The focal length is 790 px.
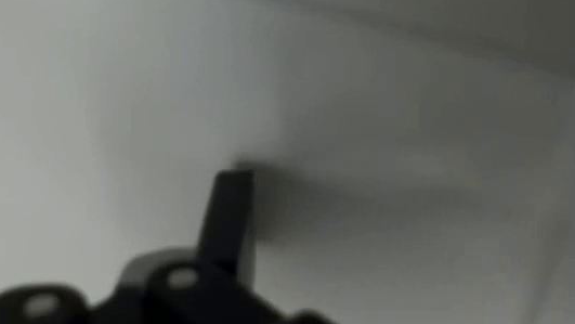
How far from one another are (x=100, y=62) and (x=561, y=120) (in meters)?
0.08

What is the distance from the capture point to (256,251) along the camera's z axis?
0.16 metres

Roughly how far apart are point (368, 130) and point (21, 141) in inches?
2.71

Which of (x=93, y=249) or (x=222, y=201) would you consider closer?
(x=222, y=201)

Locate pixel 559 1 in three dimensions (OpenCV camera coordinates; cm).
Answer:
(4.4, -2.6, 12.6)

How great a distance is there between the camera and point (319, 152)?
0.482ft

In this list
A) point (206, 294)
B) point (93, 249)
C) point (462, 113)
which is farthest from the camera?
point (93, 249)

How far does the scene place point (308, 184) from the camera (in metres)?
0.15

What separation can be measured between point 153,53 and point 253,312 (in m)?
0.06

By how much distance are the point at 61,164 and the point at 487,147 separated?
0.08m

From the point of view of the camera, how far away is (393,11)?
0.13 metres

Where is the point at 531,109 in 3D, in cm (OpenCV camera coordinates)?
(4.2, -0.9, 13.5)

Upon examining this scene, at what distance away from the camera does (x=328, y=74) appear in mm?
140

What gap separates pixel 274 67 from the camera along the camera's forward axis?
0.14 meters

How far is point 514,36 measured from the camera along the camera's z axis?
0.13 metres

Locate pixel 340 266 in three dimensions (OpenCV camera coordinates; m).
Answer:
(0.010, 0.020, 0.155)

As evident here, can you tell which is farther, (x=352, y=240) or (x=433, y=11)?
(x=352, y=240)

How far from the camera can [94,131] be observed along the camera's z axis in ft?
0.51

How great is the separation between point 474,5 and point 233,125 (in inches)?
1.93

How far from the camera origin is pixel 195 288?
115 mm

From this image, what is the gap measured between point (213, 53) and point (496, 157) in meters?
0.05

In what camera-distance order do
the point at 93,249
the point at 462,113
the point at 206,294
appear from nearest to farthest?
the point at 206,294 < the point at 462,113 < the point at 93,249

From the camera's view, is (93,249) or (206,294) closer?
(206,294)
